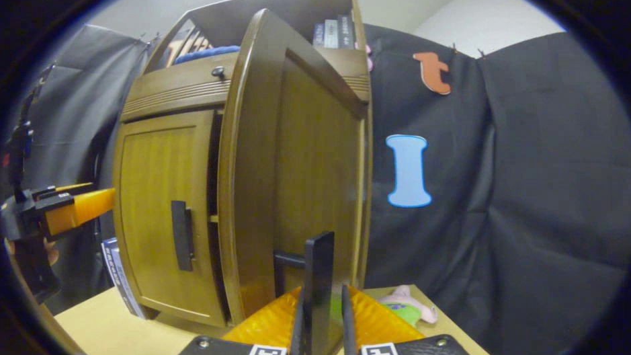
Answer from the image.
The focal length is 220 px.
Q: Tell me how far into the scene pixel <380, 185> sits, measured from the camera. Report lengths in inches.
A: Around 29.2 inches.
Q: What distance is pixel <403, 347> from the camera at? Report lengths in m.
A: Around 0.051 metres.
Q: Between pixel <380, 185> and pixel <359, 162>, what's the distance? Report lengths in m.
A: Around 0.437 metres.
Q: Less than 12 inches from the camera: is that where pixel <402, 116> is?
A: No.
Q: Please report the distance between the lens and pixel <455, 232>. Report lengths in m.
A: Around 0.730 metres.
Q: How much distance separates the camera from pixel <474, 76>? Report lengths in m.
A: Around 0.793 metres.
